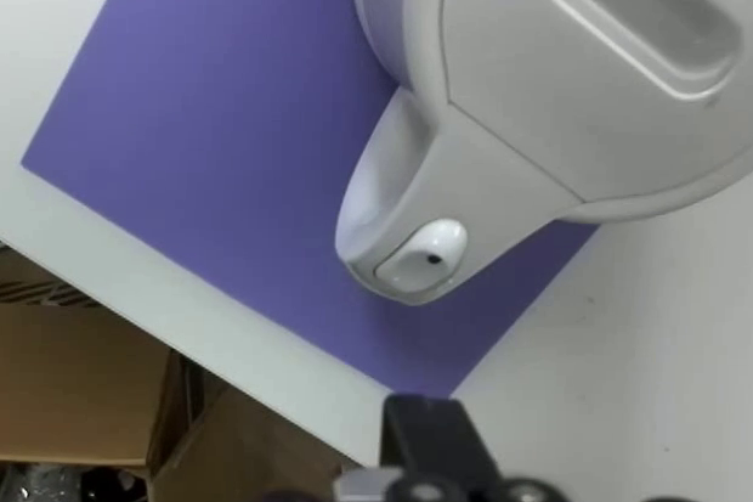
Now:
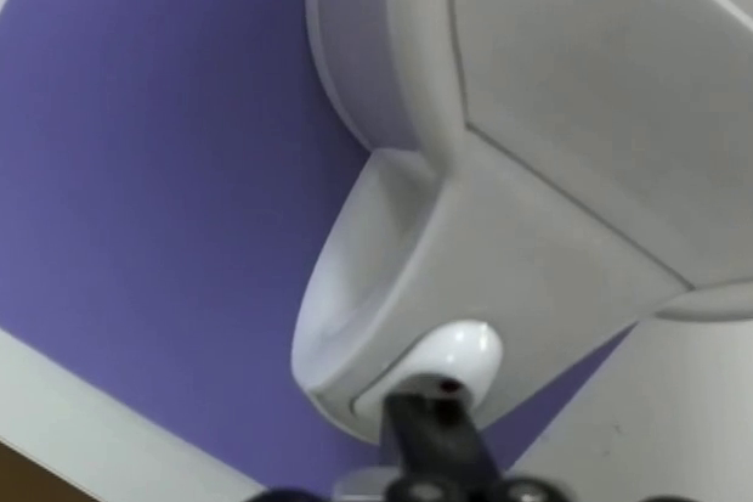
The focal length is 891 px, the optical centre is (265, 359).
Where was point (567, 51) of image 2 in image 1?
[509, 63]
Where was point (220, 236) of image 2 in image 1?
[283, 153]
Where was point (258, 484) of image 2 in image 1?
[309, 346]
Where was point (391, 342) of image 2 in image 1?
[399, 232]
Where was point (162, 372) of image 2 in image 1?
[237, 259]
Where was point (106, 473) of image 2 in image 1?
[193, 337]
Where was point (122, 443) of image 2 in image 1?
[205, 314]
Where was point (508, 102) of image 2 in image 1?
[475, 92]
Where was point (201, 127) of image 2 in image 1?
[269, 68]
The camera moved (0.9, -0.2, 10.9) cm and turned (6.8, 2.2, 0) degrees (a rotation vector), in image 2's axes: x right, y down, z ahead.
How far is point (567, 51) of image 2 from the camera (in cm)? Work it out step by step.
Same point in image 1: (509, 63)
Lens distortion: small
Without the rotation = (509, 63) rotated by (-6.8, -2.2, 0) degrees = (466, 179)
Parallax in y = 179 − 51 = 128 px
Pixels from centre = 179 − 359 = -180 px
Depth = (focal length × move down − pixels from centre × move ahead) ÷ parallax = (891 × (-0.2) − (-180) × 10.9) ÷ 128 = (-178.2 − (-1962)) ÷ 128 = 1783.8 ÷ 128 = 13.9 cm
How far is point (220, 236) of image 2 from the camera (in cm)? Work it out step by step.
Same point in image 1: (283, 153)
Lens distortion: small
Without the rotation = (283, 153) rotated by (-6.8, -2.2, 0) degrees = (249, 262)
Parallax in x = 249 − 220 = 29 px
Pixels from centre = 249 − 265 = -16 px
Depth = (focal length × move right − pixels from centre × move ahead) ÷ parallax = (891 × 0.9 − (-16) × 10.9) ÷ 29 = (801.9 − (-174.4)) ÷ 29 = 976.3 ÷ 29 = 33.7 cm
